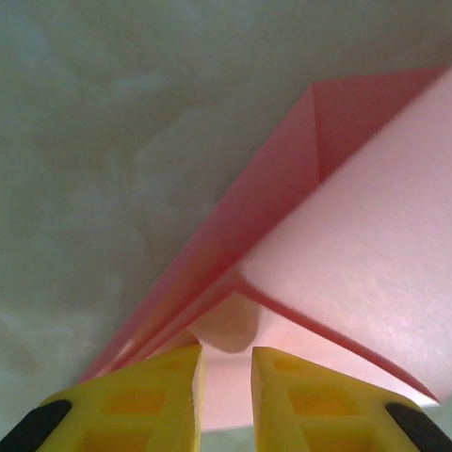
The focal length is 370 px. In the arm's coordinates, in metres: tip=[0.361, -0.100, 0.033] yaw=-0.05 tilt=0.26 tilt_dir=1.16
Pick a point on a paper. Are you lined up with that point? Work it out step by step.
Paper: pixel (401, 235)
Where the gripper would land: (225, 343)
Offset right in the picture: about 0.049 m
Offset up in the picture: about 0.030 m
Picture right, in the arm's axes = (cos(yaw), sin(yaw)) = (cos(-0.05), sin(-0.05)) = (0.999, -0.050)
Picture up, in the arm's axes = (-sin(yaw), cos(yaw)) = (0.050, 0.999)
Move = offset right * picture right + offset up * picture up = 0.049 * (0.999, -0.050) + 0.030 * (0.050, 0.999) = (0.050, 0.028) m
Goal = tip + move = (0.361, -0.100) + (0.050, 0.028) = (0.411, -0.072) m
Length of the move = sqrt(0.050^2 + 0.028^2) = 0.057 m
Lined up (within 0.02 m)? 0.057 >= 0.02, so no
